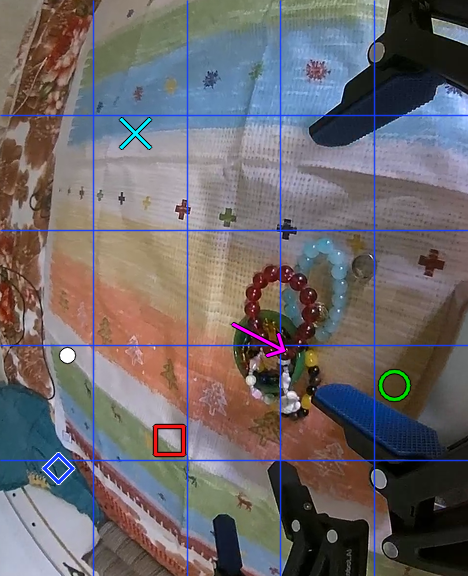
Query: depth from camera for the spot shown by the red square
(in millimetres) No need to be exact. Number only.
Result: 361
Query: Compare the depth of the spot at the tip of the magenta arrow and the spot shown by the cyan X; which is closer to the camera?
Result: spot at the tip of the magenta arrow
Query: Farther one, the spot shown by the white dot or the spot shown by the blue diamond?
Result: spot shown by the blue diamond
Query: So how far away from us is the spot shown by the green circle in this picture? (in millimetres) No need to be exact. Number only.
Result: 203
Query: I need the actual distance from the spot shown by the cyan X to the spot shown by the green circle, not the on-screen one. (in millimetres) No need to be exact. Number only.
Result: 388
